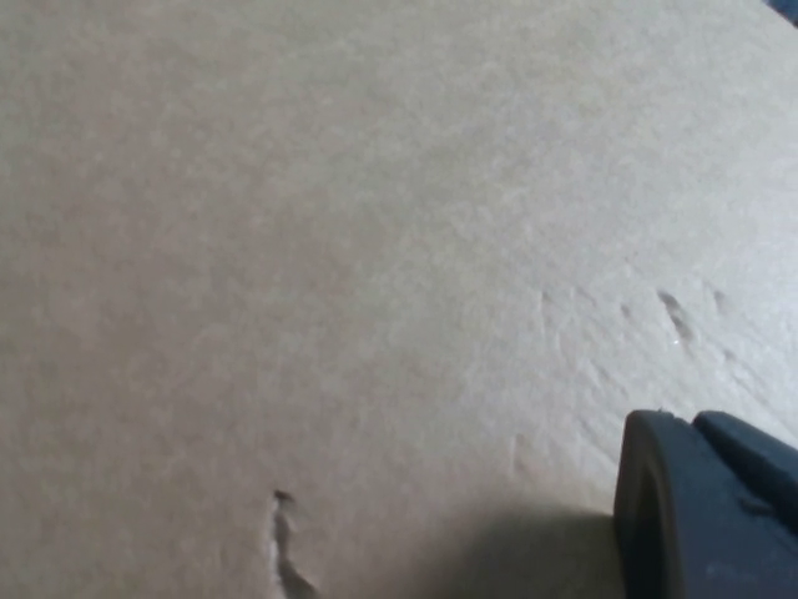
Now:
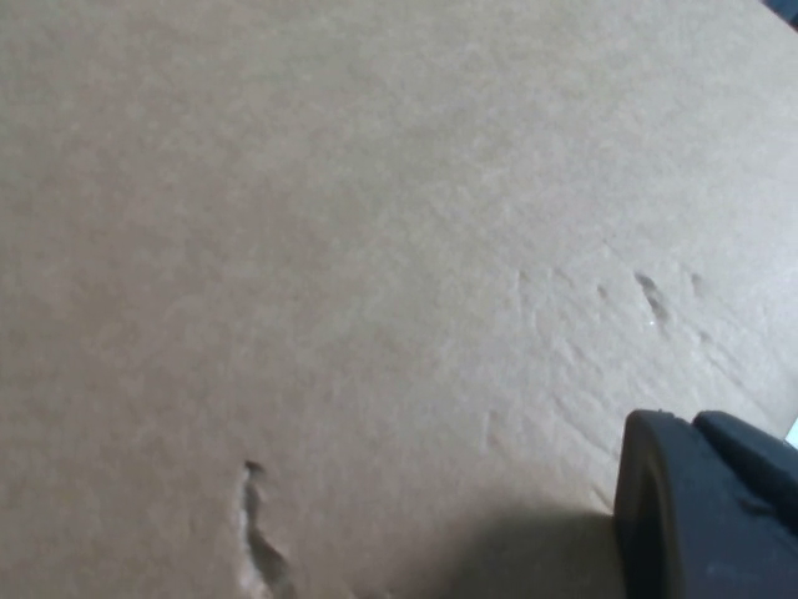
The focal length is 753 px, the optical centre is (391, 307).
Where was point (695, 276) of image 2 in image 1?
[717, 293]
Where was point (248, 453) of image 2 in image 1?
[277, 483]
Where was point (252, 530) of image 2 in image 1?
[283, 562]
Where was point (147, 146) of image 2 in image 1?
[171, 174]
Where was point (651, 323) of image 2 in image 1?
[675, 343]
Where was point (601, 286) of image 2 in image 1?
[624, 305]
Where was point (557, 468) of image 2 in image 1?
[585, 492]
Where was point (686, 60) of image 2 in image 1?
[703, 73]
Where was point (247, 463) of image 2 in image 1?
[276, 493]
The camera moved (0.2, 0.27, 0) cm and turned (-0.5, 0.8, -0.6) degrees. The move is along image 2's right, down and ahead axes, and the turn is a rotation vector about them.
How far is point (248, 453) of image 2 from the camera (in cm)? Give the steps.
In image 1: (277, 483)
Lens distortion: small
Corrected for the turn = (277, 483) rotated by (0.5, -0.8, 0.6) degrees = (265, 475)
Disparity in y = 475 - 453 = 22 px
Pixels from centre = 475 - 307 = 168 px
Depth = (focal length * move down - pixels from centre * move ahead) / disparity = (753 * 0.27 - 168 * 0) / 22 = (203.31 - 0) / 22 = 203.31 / 22 = 9.2 cm
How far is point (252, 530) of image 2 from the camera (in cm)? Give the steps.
In image 1: (283, 562)
Lens distortion: small
Corrected for the turn = (283, 562) rotated by (0.5, -0.8, 0.6) degrees = (270, 554)
Disparity in y = 554 - 530 = 24 px
Pixels from centre = 554 - 307 = 247 px
Depth = (focal length * move down - pixels from centre * move ahead) / disparity = (753 * 0.27 - 247 * 0) / 24 = (203.31 - 0) / 24 = 203.31 / 24 = 8.5 cm
